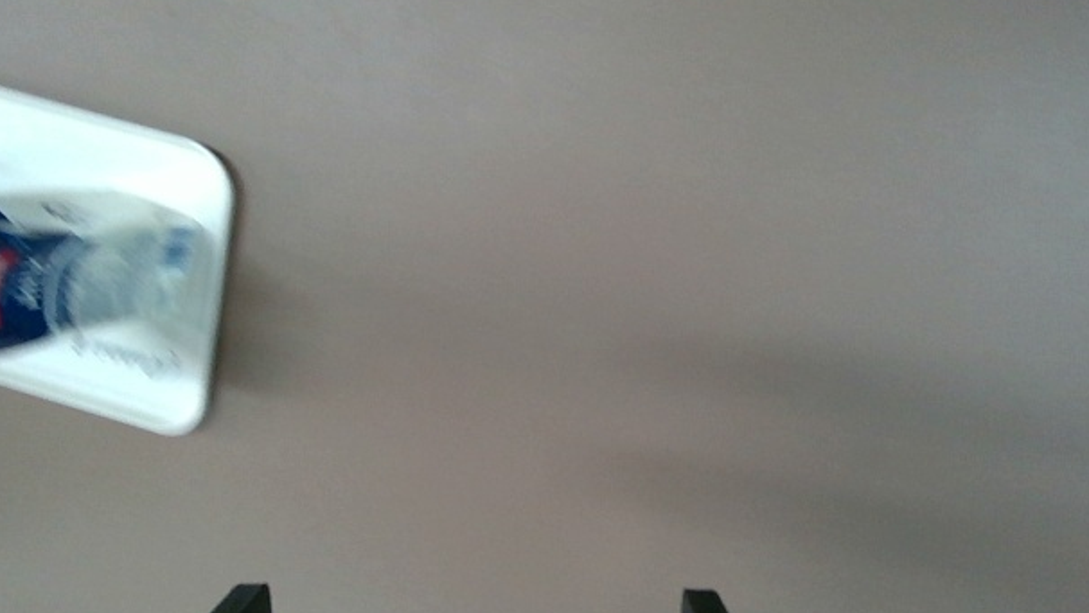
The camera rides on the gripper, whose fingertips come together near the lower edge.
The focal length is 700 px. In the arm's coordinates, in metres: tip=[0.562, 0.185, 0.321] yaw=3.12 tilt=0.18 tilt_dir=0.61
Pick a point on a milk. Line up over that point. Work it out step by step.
Milk: at (56, 286)
Where the gripper would land: (578, 335)
Offset right in the picture ≈ -0.282 m
Offset up in the picture ≈ 0.048 m
Picture right, in the arm's axes = (cos(yaw), sin(yaw)) = (cos(3.12), sin(3.12)) = (-1.000, 0.022)
Picture up, in the arm's axes = (-sin(yaw), cos(yaw)) = (-0.022, -1.000)
Move = offset right × picture right + offset up × picture up = -0.282 × (-1.000, 0.022) + 0.048 × (-0.022, -1.000) = (0.281, -0.054) m
New position = tip + move = (0.562, 0.185) + (0.281, -0.054) = (0.843, 0.131) m
Distance to move = √(0.281² + (-0.054)²) = 0.286 m
Lined up before the move (within 0.02 m)? 0.286 ≥ 0.02, so no
